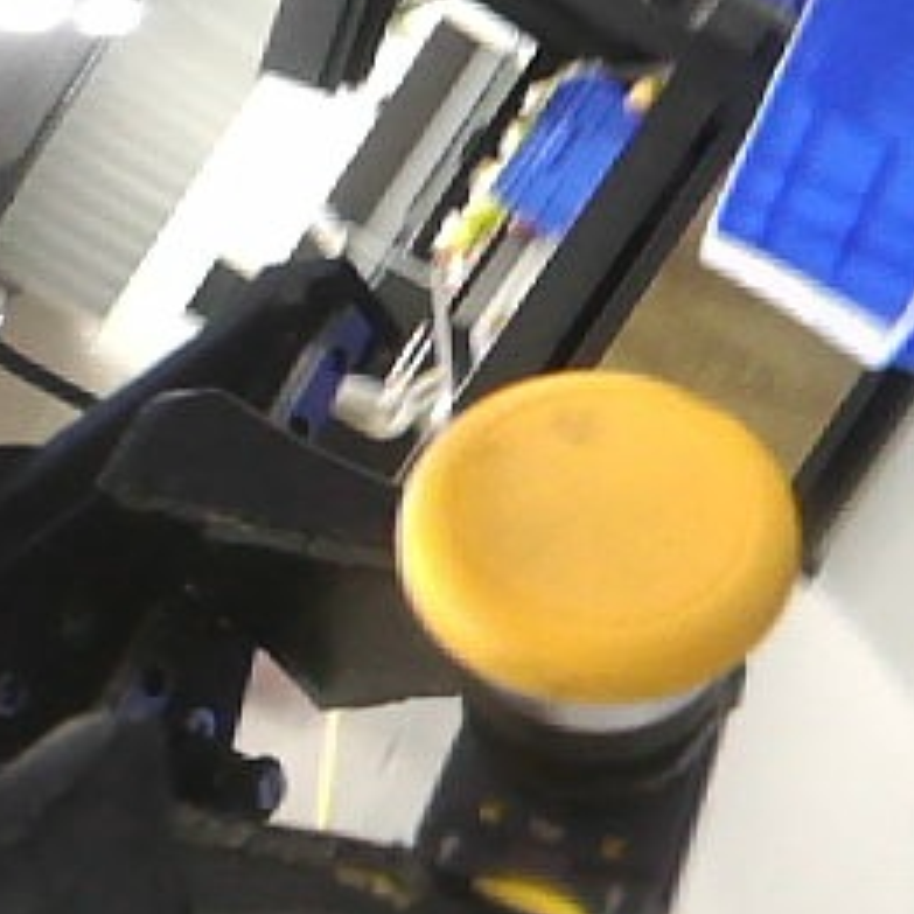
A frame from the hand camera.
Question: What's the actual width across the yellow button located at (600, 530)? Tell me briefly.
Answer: Roughly 3.7 centimetres.

